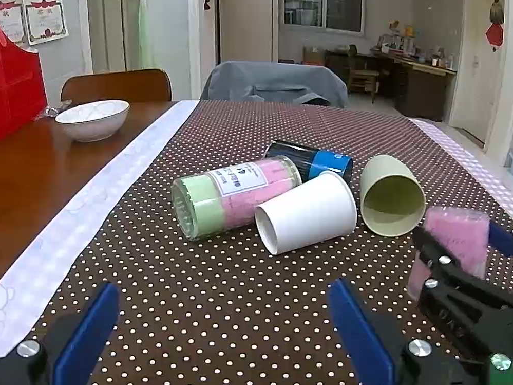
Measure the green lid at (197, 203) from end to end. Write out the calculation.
Physical size ≈ 6.1 cm
Edge pixels: (191, 176), (206, 235)
Size in pixels = √((206 − 191)² + (235 − 176)²) = 61 px
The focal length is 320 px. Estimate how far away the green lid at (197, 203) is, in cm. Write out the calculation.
Depth = focal length × physical size ÷ size in pixels = 320 × 6.1 ÷ 61 = 32.0 cm
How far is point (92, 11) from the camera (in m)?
1.945
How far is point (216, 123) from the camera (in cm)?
68.5
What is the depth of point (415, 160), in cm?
52.0
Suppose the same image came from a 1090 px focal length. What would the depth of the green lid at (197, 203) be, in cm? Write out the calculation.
Depth = focal length × physical size ÷ size in pixels = 1090 × 6.1 ÷ 61 = 109.0 cm
